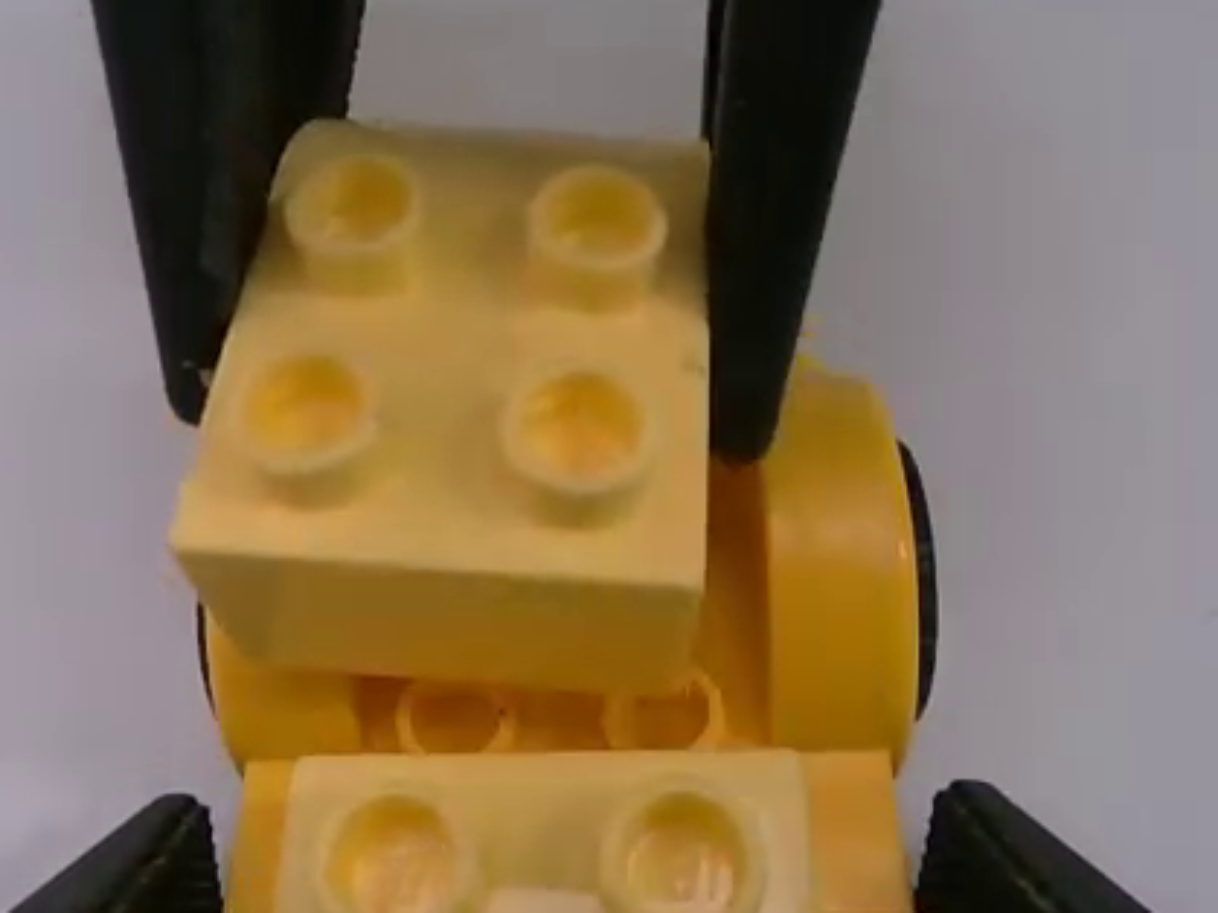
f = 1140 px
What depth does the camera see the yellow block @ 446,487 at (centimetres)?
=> 6.8
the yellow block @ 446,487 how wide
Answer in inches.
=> 1.2
